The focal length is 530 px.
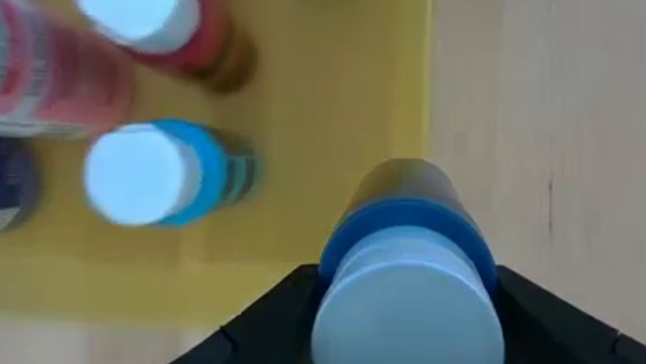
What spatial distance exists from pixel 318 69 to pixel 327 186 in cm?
5.3

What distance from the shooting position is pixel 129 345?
25.0 cm

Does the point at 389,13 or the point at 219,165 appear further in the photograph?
the point at 389,13

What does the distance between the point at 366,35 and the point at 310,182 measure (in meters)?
0.07

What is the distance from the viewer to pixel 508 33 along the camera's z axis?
0.23 m

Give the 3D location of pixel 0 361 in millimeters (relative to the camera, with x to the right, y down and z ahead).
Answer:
(-152, 85, 254)

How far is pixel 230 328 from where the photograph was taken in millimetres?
75

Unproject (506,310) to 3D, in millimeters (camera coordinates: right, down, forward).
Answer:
(31, 22, 87)

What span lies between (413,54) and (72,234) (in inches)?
6.93

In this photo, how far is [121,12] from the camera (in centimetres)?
14.3

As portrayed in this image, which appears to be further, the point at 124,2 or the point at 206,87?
the point at 206,87

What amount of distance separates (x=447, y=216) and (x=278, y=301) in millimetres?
33

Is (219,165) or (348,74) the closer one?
(219,165)

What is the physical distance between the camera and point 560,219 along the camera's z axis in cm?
23.7

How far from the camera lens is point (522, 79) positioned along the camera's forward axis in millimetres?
235

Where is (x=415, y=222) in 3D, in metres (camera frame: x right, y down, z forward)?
(0.017, 0.007, 0.094)

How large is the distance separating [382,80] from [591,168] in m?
0.10

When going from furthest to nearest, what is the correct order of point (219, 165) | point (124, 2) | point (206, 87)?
point (206, 87) > point (219, 165) > point (124, 2)

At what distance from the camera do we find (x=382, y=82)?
23.9cm

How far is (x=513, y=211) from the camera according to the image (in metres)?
0.24

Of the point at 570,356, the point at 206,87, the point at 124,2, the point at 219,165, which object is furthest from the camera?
the point at 206,87

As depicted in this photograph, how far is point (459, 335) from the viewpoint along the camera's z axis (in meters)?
0.07

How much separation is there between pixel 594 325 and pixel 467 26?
186 millimetres
